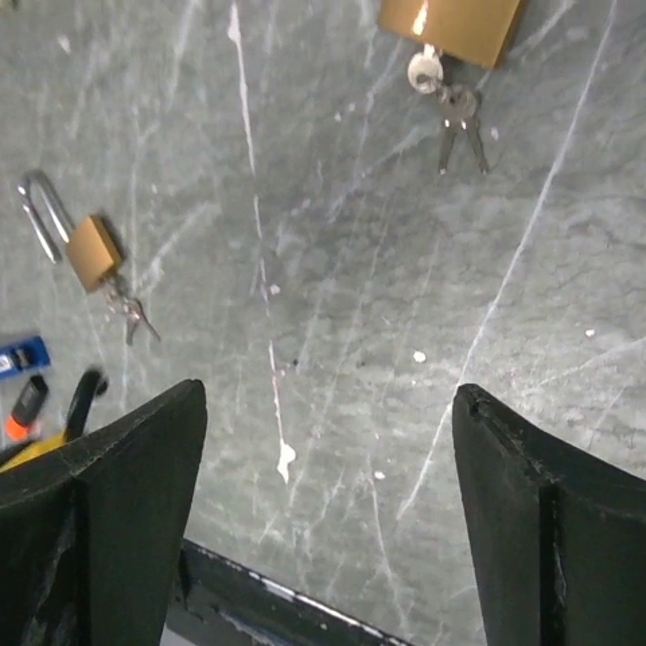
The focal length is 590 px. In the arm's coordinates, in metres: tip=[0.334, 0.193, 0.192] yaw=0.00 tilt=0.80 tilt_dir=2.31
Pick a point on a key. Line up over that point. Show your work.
Key: at (458, 100)
Spot straight below the gripper: (551, 267)
Offset right in the picture ~ -0.052 m
Offset up in the picture ~ 0.079 m
Picture right, in the arm's axes = (cos(yaw), sin(yaw)) = (cos(0.00), sin(0.00)) = (1.000, 0.000)
Picture up, in the arm's axes = (-sin(yaw), cos(yaw)) = (0.000, 1.000)
Move = offset right * picture right + offset up * picture up = -0.052 * (1.000, 0.000) + 0.079 * (0.000, 1.000) = (-0.052, 0.079) m
New position = tip + move = (0.334, 0.193) + (-0.052, 0.079) = (0.282, 0.272) m
Length of the move = sqrt((-0.052)**2 + 0.079**2) = 0.095 m
Already lined up (within 0.02 m)? 0.095 >= 0.02, so no
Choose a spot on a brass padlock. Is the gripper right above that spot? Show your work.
Brass padlock: at (466, 27)
Spot straight below the gripper: (551, 267)
Offset right in the picture ~ -0.043 m
Offset up in the picture ~ 0.110 m
Picture right, in the arm's axes = (cos(yaw), sin(yaw)) = (cos(0.00), sin(0.00)) = (1.000, 0.000)
Picture up, in the arm's axes = (-sin(yaw), cos(yaw)) = (0.000, 1.000)
Move = offset right * picture right + offset up * picture up = -0.043 * (1.000, 0.000) + 0.110 * (0.000, 1.000) = (-0.043, 0.110) m
New position = tip + move = (0.334, 0.193) + (-0.043, 0.110) = (0.291, 0.303) m
Length of the move = sqrt((-0.043)**2 + 0.110**2) = 0.118 m
Lined up (within 0.02 m)? 0.118 >= 0.02, so no
